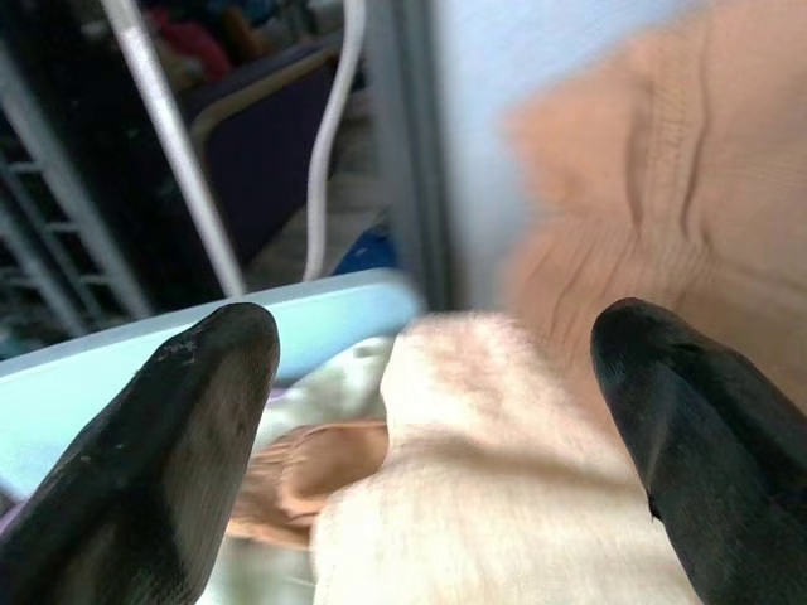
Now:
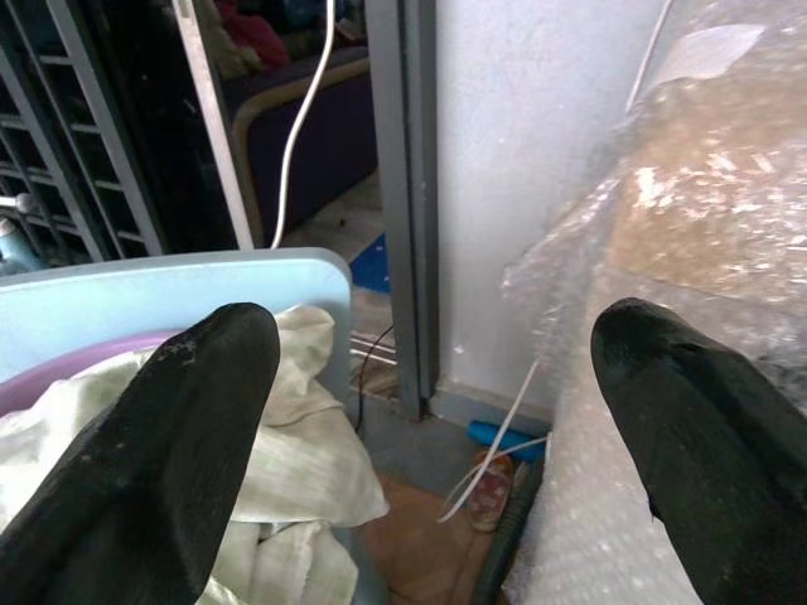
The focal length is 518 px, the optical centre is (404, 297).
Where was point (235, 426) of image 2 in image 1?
on the gripper
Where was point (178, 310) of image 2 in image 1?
hidden
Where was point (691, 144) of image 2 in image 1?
out of view
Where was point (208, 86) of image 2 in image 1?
[164, 102]
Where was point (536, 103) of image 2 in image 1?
[545, 77]
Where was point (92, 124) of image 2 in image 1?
[29, 161]
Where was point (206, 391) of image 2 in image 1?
on the gripper
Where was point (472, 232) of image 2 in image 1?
[483, 224]
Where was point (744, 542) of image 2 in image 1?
on the gripper
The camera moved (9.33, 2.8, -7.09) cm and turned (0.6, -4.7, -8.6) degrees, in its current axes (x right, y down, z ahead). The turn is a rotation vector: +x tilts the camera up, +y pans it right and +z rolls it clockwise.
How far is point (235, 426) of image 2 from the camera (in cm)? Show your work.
In image 1: it moves with the camera, so can't triangulate
Estimated depth ≈ 8.2 cm
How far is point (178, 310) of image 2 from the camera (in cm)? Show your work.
In image 1: hidden, so can't triangulate
Estimated depth ≈ 49.1 cm
